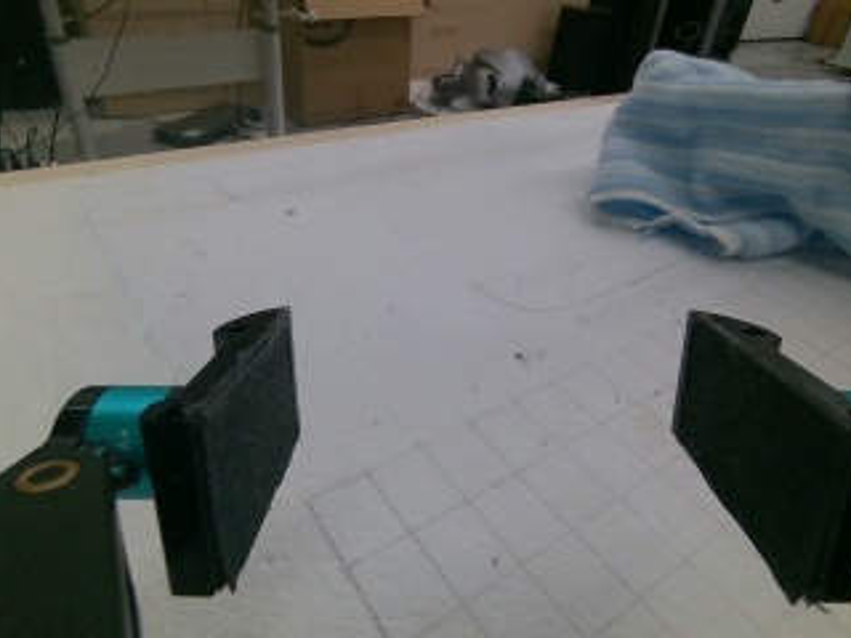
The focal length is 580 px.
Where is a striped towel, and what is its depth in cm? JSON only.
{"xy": [743, 163], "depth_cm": 31.8}
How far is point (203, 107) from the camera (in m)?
2.26
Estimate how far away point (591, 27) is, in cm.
249.8
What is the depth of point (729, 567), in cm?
15.8
